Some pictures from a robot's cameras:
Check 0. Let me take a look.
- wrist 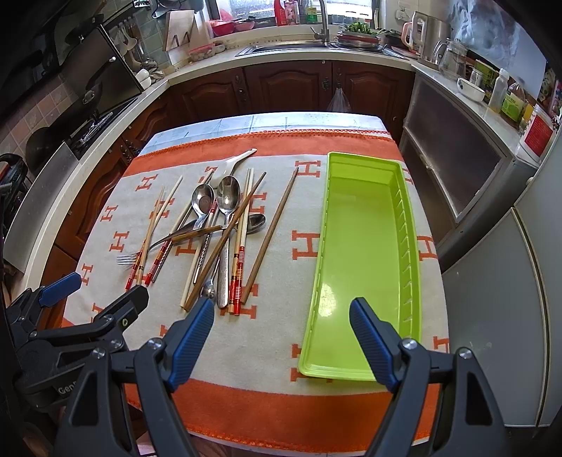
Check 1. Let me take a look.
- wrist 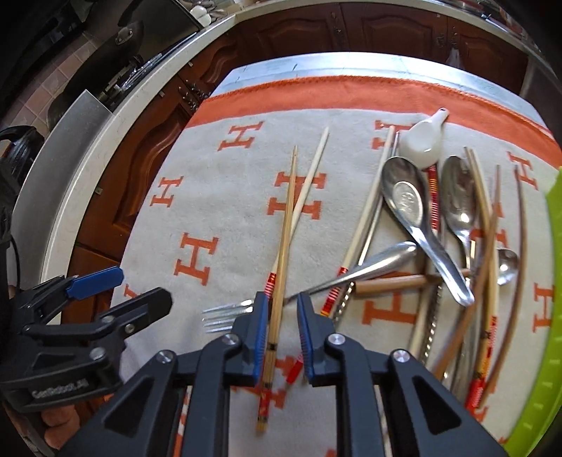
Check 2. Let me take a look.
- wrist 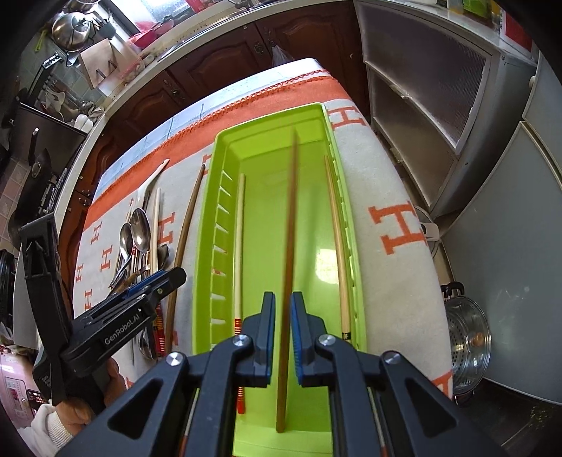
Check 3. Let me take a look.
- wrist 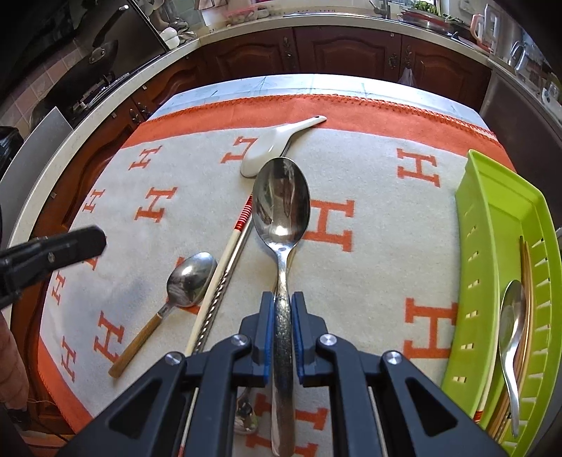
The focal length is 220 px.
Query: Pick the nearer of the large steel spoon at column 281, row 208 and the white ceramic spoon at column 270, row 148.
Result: The nearer to the camera, of the large steel spoon at column 281, row 208 and the white ceramic spoon at column 270, row 148, is the large steel spoon.
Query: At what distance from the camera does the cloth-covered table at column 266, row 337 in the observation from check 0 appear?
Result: The cloth-covered table at column 266, row 337 in the observation from check 0 appears at a camera distance of 22.6 cm.
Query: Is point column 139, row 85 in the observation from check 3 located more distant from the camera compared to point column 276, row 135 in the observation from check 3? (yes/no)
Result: yes
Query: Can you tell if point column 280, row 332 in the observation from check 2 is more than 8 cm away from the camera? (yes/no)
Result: yes
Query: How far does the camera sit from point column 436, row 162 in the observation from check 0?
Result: From the lens, point column 436, row 162 in the observation from check 0 is about 60.0 cm away.
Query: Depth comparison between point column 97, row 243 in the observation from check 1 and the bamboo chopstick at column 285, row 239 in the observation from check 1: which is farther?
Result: Checking point column 97, row 243 in the observation from check 1 against the bamboo chopstick at column 285, row 239 in the observation from check 1, the farther from the camera turns out to be point column 97, row 243 in the observation from check 1.
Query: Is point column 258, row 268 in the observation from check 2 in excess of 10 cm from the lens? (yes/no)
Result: yes
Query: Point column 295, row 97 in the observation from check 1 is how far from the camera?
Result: Seen from the camera, point column 295, row 97 in the observation from check 1 lies at a depth of 23.0 cm.
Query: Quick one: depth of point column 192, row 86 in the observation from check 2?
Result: Point column 192, row 86 in the observation from check 2 has a depth from the camera of 62.9 cm.
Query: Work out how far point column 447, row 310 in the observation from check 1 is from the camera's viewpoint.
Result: Seen from the camera, point column 447, row 310 in the observation from check 1 lies at a depth of 11.2 cm.
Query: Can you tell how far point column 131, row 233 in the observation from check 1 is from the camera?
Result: Along the camera's viewing axis, point column 131, row 233 in the observation from check 1 is 24.1 cm out.
